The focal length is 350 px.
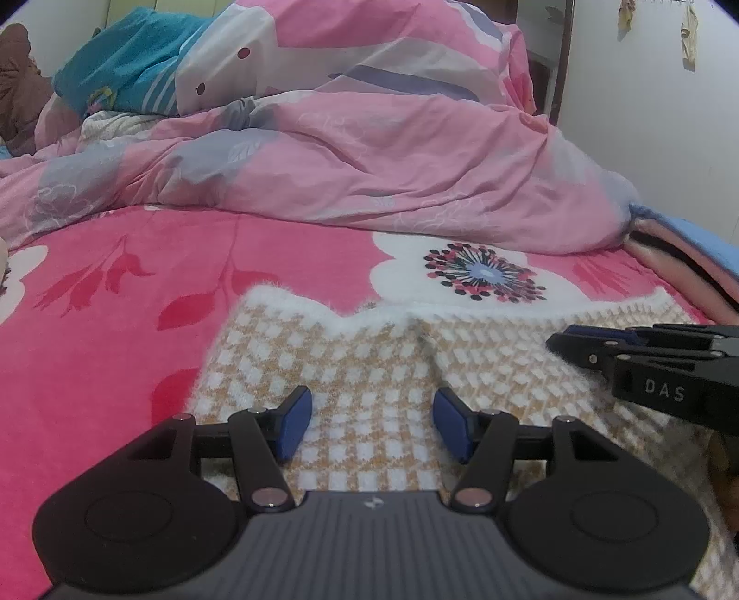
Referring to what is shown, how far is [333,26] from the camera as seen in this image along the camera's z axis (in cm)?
45.1

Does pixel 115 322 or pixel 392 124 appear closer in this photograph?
pixel 115 322

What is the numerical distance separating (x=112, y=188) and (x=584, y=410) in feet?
1.941

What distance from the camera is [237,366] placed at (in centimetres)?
14.9

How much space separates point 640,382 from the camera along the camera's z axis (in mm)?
114

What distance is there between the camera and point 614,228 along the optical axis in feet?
1.570

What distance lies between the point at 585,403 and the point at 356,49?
1.981 ft

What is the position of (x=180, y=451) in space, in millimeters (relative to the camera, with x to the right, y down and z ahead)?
(-47, 37, 70)

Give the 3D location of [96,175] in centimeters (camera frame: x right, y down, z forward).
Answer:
(-40.3, -19.1, 36.9)

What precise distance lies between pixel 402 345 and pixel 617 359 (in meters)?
0.105

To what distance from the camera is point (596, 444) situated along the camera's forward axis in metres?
0.070

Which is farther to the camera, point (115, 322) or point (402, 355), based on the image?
point (115, 322)

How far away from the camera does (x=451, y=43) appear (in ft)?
1.575

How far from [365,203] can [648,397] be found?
361mm

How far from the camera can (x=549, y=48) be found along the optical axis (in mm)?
1680

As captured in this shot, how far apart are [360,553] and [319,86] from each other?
2.052ft

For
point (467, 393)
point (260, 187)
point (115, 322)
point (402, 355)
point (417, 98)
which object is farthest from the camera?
point (417, 98)

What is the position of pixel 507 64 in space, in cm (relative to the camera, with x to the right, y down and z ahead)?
(29.5, -51.4, 57.8)

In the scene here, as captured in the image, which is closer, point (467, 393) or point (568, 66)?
point (467, 393)

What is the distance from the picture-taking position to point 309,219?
39.5 cm

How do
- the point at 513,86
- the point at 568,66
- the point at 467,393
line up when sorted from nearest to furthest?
the point at 467,393
the point at 513,86
the point at 568,66

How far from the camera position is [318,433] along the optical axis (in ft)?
0.447

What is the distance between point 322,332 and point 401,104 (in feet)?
1.442
